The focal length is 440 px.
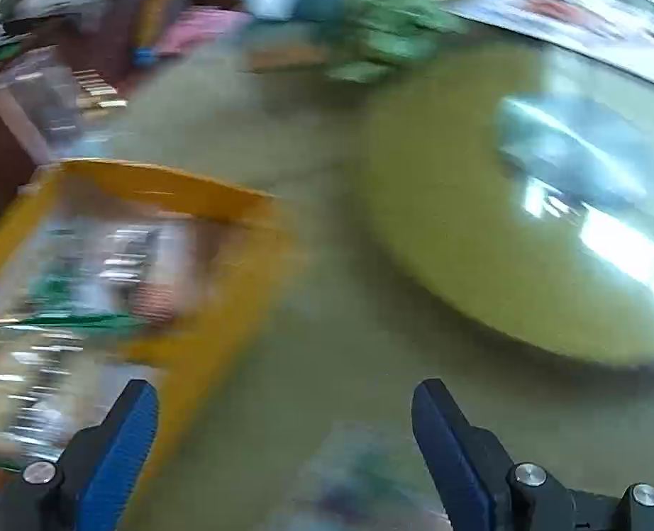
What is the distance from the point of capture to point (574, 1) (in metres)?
0.42

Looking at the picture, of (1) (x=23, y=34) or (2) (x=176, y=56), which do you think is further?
(1) (x=23, y=34)

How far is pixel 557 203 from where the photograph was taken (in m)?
0.24

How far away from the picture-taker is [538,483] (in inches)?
2.78

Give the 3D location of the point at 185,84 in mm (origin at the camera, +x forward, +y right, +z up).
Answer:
(454, -159, 211)

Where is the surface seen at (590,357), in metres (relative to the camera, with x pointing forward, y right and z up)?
(0.185, 0.132, -0.044)

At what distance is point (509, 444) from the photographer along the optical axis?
188 mm

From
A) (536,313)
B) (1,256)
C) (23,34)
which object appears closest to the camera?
(536,313)

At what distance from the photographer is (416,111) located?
0.32m

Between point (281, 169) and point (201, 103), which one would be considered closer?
point (281, 169)

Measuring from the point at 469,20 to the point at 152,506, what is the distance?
52.0 centimetres

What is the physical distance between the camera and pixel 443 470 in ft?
0.29

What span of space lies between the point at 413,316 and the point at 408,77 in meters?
0.23

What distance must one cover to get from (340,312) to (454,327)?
6.6 cm

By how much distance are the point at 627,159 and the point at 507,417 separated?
7.94 inches

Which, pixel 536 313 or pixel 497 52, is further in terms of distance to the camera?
pixel 497 52

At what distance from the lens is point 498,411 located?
0.20 m

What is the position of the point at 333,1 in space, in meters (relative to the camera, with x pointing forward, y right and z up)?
(0.402, 0.013, 0.280)

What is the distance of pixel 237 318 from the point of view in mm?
207

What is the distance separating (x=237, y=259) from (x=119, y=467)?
0.421 ft

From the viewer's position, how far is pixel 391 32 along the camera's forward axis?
0.35 metres

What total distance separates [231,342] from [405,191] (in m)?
0.15

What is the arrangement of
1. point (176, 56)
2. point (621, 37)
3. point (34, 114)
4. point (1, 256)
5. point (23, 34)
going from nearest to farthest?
point (1, 256)
point (621, 37)
point (34, 114)
point (176, 56)
point (23, 34)
